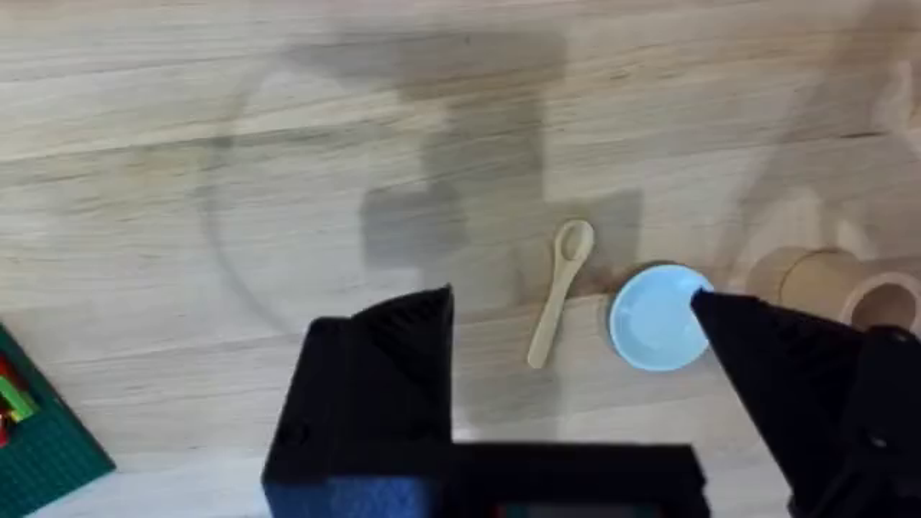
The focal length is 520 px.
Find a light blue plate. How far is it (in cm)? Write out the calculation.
Pixel: (656, 333)
Edges: (654, 371), (664, 265)
Span in pixels = √((664 − 654)² + (371 − 265)²) = 106 px
Real span ≈ 7.8 cm
Distance = focal length × real span ÷ span in pixels = 520 × 7.8 ÷ 106 = 38.3 cm
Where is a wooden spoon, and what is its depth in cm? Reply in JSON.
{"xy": [573, 242], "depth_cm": 36.1}
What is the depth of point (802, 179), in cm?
36.4
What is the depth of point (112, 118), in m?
0.33
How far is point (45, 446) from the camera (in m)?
0.37
